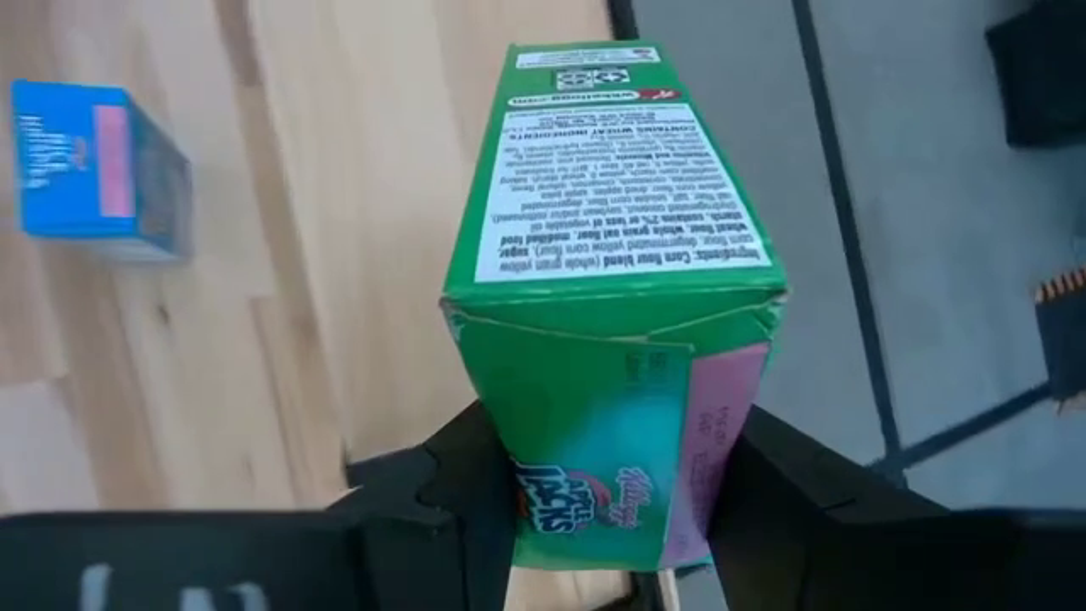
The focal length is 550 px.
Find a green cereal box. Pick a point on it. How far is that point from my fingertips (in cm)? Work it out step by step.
Where the fingertips would meet: at (603, 402), depth ≈ 10.9 cm
Green cereal box: at (603, 238), depth ≈ 6.9 cm
Ahead = object depth − fingertip depth = 6.9 − 10.9 = -4.0 cm
Right of the fingertips ≈ -0.4 cm
Down from the fingertips ≈ -2.7 cm
Total distance = √(ahead² + right² + down²) = √((-4.0)² + (-0.4)² + (-2.7)²) = 4.8 cm
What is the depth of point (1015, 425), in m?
2.033
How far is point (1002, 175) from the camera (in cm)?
204.3
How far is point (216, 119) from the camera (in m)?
0.384
